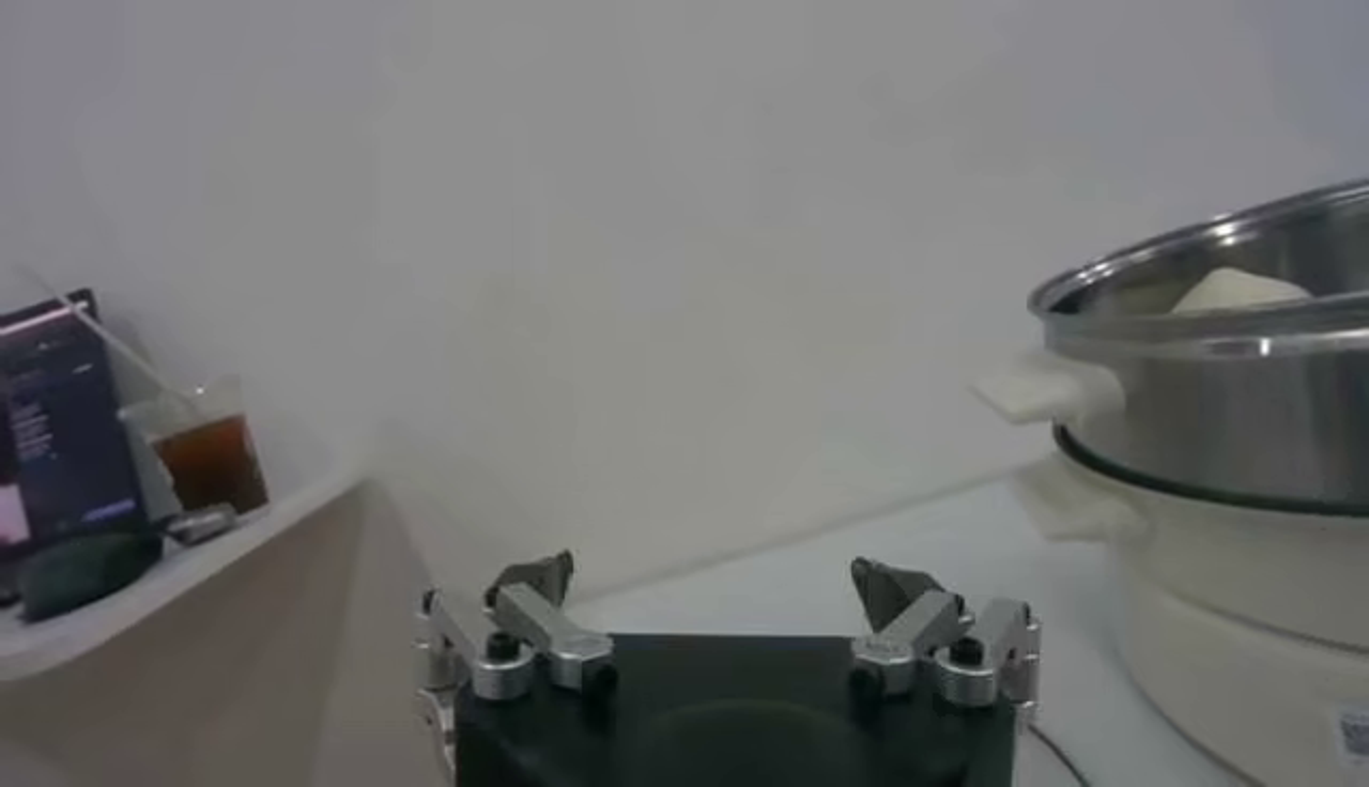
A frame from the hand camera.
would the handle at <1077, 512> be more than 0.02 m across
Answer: yes
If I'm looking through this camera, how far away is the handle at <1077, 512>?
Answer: approximately 31.2 cm
